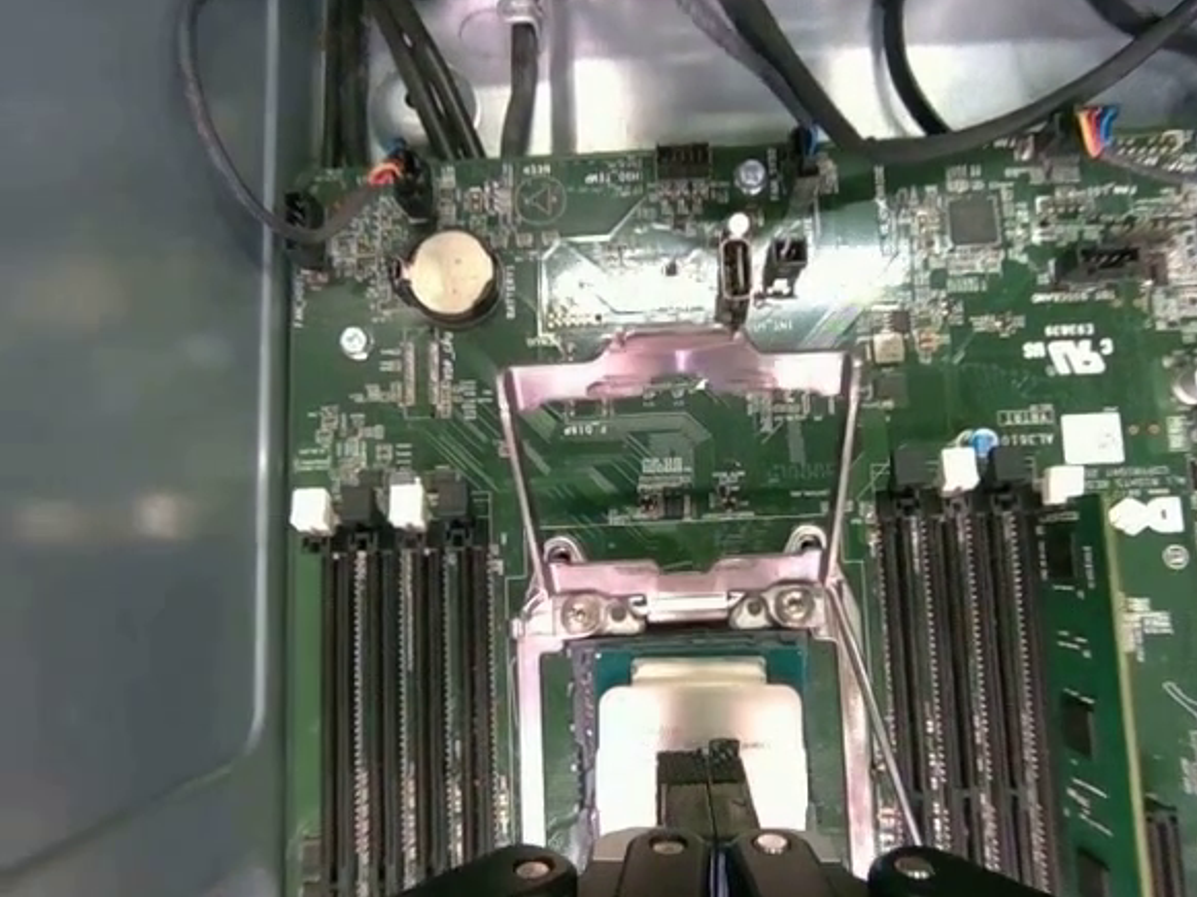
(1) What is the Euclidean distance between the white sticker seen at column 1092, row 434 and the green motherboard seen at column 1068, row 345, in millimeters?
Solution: It's about 21 millimeters.
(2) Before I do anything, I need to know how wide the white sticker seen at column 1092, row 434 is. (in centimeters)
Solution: Something like 1.3 centimeters.
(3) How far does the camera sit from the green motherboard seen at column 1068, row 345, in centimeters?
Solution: Looks like 18.8 centimeters.
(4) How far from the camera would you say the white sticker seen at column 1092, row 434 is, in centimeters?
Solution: Roughly 18.5 centimeters from the viewpoint.
